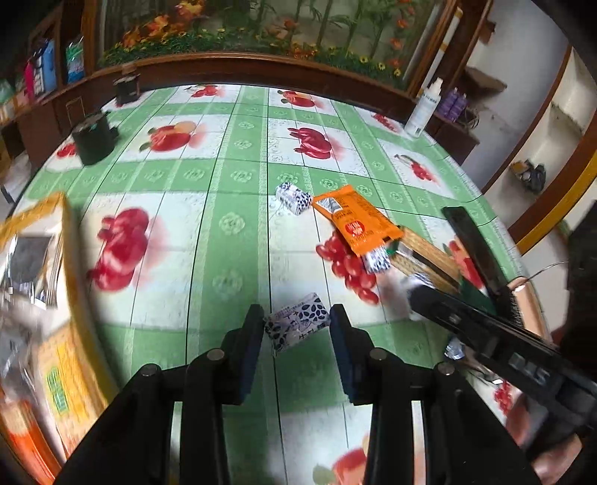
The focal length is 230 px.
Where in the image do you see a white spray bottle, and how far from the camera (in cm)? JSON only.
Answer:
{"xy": [422, 112], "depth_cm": 41.4}

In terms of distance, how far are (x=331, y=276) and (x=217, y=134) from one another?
0.798 feet

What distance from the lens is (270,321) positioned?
0.422ft

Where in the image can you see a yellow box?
(71, 299)

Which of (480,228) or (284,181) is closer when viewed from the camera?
(284,181)

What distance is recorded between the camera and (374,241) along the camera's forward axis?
0.201 m

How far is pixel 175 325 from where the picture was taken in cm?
14.1

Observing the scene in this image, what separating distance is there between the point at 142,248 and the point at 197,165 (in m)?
0.121

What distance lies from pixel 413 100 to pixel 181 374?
1508 mm

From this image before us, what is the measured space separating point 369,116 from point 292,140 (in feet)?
0.922

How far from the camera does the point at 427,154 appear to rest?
1.403 ft

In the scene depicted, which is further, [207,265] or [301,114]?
[301,114]

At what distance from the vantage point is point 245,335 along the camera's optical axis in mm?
91

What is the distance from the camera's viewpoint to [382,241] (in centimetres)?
20.2

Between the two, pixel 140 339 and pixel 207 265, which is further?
pixel 207 265

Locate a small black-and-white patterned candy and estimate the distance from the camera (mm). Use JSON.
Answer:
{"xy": [299, 327], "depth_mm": 126}

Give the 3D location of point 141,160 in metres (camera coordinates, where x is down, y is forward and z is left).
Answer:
(-0.112, 0.221, 0.193)

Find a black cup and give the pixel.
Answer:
(93,138)

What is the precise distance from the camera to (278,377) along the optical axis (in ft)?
0.458

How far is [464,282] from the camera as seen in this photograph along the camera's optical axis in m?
0.222

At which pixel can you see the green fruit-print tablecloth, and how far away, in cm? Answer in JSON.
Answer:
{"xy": [231, 224], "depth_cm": 20.0}

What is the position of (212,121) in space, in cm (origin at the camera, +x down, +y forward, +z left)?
(-19.8, 29.5, 13.0)
